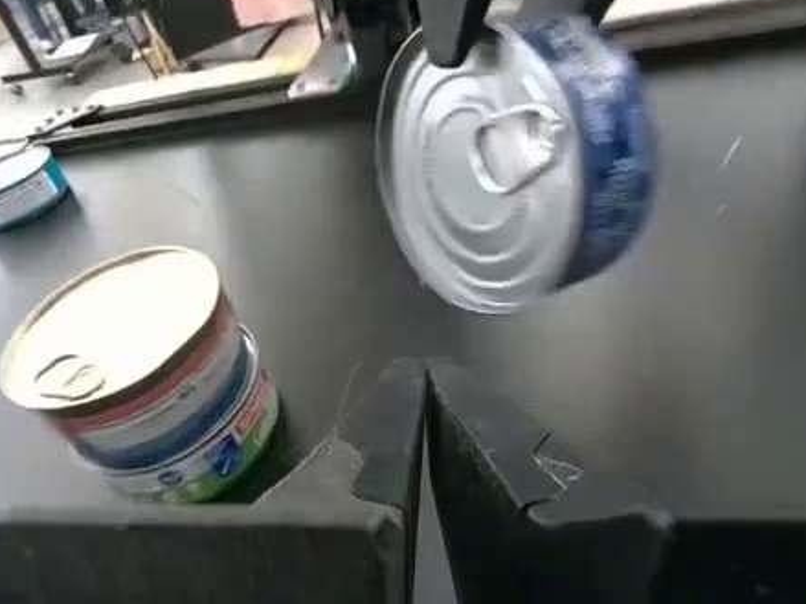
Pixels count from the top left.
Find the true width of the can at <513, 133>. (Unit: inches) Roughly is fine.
3
